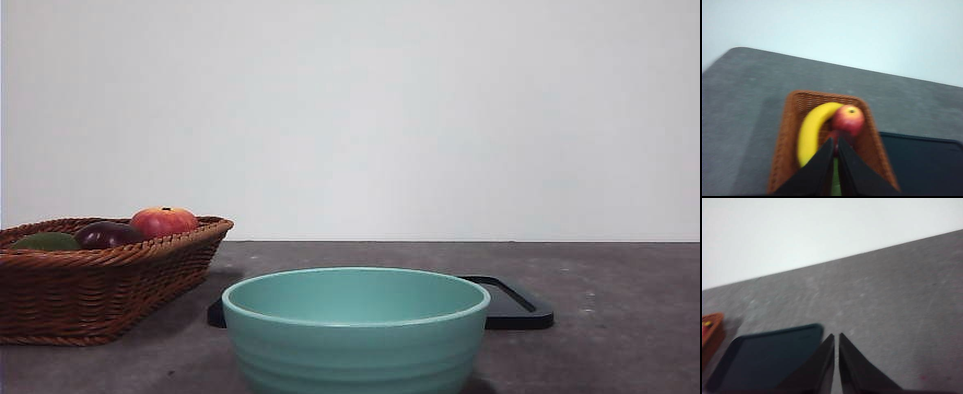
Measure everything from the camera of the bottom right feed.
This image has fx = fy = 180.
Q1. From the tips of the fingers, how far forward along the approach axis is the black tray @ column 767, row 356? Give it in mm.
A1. 254

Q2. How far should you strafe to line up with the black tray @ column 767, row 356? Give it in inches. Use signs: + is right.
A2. -6

